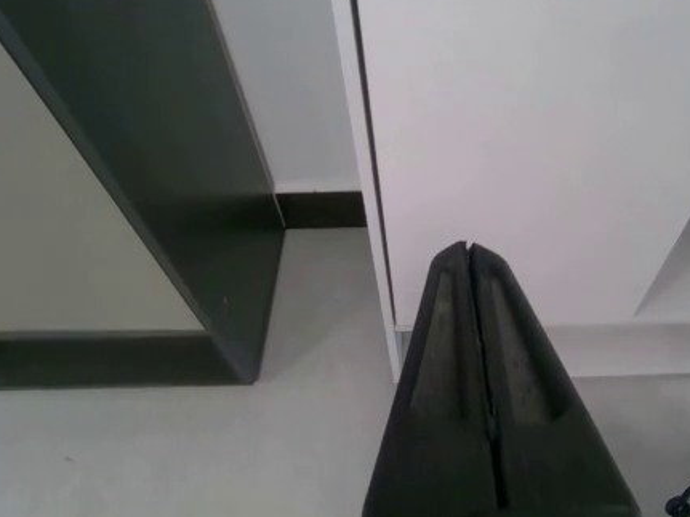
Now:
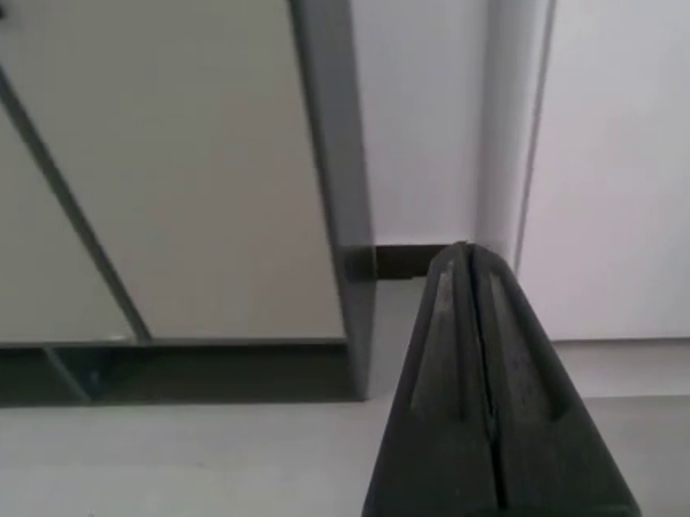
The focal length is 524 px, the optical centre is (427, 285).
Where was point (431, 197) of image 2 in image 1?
[331, 138]
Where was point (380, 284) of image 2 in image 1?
[288, 233]
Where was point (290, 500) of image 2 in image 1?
[163, 499]
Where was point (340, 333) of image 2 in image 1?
[197, 326]
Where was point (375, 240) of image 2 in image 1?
[274, 188]
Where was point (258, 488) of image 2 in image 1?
[129, 486]
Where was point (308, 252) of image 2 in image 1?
[119, 243]
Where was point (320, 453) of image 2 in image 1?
[200, 444]
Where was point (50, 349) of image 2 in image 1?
out of view
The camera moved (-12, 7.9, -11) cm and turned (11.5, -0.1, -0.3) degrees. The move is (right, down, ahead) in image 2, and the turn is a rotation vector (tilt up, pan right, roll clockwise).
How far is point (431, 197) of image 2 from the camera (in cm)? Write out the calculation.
Same point in image 1: (331, 138)
Lens distortion: small
Corrected for the turn = (331, 138) rotated by (-11.5, 0.1, 0.3) degrees = (336, 246)
Shift in x = 336 - 431 = -95 px
Pixels from centre = 336 - 427 = -91 px
Depth = (focal length · move right - pixels from centre · move ahead) / shift = (524 · (-12) - (-91) · (-11)) / (-95) = (-6288 - 1001) / (-95) = -7289 / (-95) = 76.7 cm
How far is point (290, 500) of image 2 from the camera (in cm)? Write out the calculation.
Same point in image 1: (163, 499)
Lens distortion: small
Corrected for the turn = (163, 499) rotated by (-11.5, 0.1, 0.3) degrees = (133, 633)
Shift in x = 133 - 290 = -157 px
Pixels from centre = 133 - 427 = -294 px
Depth = (focal length · move right - pixels from centre · move ahead) / shift = (524 · (-12) - (-294) · (-11)) / (-157) = (-6288 - 3234) / (-157) = -9522 / (-157) = 60.6 cm
